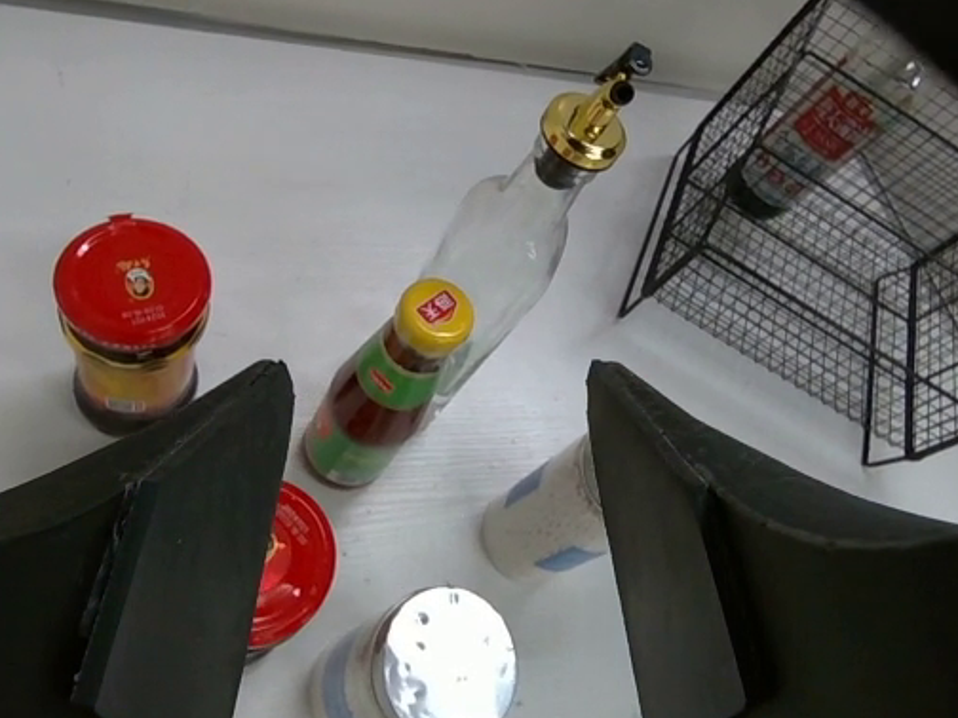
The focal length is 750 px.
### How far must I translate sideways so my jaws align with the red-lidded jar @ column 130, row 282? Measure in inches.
left: 5.6 in

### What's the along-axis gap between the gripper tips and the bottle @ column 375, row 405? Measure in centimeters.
10.2 cm

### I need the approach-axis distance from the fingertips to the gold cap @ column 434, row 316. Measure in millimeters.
107 mm

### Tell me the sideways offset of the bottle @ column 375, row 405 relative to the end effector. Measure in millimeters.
left: 38 mm

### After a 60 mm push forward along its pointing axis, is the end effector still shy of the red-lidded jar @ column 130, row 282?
yes

